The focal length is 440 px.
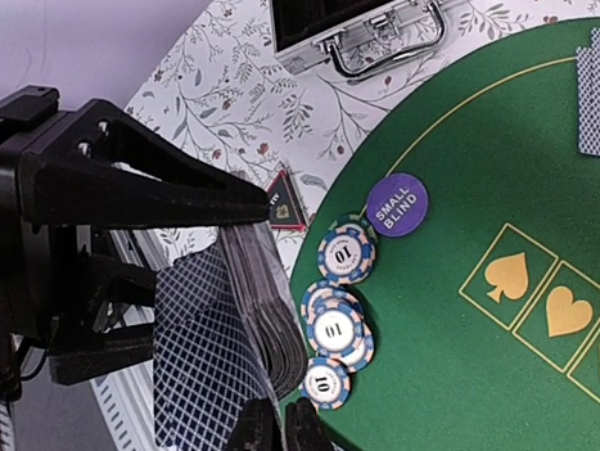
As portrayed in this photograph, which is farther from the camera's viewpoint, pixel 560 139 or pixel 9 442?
pixel 560 139

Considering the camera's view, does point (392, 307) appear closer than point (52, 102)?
No

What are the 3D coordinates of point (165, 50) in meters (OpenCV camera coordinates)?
(-0.200, -0.260, 0.596)

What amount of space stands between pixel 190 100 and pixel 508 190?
353 mm

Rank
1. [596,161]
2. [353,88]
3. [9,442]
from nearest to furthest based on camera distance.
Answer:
[9,442], [596,161], [353,88]

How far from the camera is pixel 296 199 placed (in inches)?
14.08

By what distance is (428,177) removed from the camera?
303 mm

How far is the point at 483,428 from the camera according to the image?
0.238 m

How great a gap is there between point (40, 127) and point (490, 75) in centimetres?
30.0

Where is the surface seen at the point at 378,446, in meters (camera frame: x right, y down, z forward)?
(0.054, 0.149, 0.268)

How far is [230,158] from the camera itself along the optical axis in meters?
0.412

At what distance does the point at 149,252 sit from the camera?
43.6 cm

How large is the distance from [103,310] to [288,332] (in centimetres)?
9.6

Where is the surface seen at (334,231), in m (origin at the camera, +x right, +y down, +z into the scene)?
(0.025, 0.005, 0.311)

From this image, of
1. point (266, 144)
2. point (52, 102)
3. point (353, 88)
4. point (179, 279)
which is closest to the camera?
point (52, 102)

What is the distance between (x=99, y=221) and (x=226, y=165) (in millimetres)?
302

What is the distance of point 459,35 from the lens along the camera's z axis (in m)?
0.320

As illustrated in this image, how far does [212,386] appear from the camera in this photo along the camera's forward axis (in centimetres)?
12.2

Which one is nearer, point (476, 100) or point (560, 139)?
point (560, 139)

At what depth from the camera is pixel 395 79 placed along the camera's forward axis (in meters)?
0.342

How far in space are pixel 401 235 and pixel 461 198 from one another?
0.162 ft

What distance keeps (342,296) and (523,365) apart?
13.1 centimetres

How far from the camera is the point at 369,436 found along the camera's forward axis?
27.3 centimetres
